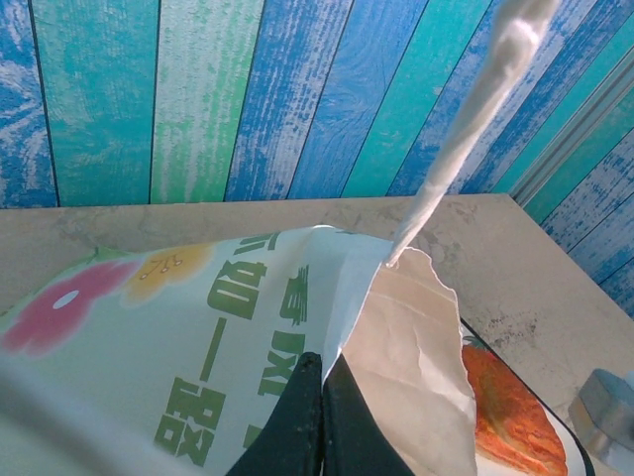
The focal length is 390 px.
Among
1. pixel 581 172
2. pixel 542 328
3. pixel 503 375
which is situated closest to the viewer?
pixel 503 375

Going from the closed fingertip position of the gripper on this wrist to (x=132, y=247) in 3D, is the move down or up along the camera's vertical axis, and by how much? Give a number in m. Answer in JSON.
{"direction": "up", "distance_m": 0.024}

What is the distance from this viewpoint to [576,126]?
2.401 feet

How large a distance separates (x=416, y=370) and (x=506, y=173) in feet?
2.433

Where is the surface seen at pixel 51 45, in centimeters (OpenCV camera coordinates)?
(-22.9, -16.5, 32.7)

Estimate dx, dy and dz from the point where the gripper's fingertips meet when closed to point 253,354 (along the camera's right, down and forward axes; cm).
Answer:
(-2.5, 0.9, 4.7)

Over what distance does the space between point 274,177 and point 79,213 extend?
0.786ft

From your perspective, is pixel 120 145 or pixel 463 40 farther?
pixel 463 40

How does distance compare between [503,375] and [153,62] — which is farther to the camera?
[503,375]

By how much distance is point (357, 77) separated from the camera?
478mm

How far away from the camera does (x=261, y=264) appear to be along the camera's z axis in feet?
0.519

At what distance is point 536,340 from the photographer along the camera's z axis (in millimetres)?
521

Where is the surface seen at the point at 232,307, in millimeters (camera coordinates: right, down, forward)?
(-35, 28, 159)

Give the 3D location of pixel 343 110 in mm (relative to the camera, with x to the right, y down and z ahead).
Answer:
(32, -167, 505)

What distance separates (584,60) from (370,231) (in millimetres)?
462

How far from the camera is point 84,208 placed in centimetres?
42.4

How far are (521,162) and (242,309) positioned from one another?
783 millimetres

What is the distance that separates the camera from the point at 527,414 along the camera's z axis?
369mm

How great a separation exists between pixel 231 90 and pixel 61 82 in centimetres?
15.9

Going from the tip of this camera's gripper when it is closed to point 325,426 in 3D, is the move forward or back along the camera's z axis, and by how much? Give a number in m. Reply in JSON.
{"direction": "back", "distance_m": 0.033}

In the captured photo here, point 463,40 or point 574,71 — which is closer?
point 463,40

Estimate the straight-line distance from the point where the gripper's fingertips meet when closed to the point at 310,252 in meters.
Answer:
0.056

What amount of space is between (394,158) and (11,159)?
0.487 meters

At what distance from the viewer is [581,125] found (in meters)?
0.725

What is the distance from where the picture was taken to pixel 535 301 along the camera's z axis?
1.906 ft

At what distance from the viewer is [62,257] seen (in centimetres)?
37.5

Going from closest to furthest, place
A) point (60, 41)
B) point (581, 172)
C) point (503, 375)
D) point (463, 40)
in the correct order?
point (60, 41) < point (503, 375) < point (463, 40) < point (581, 172)
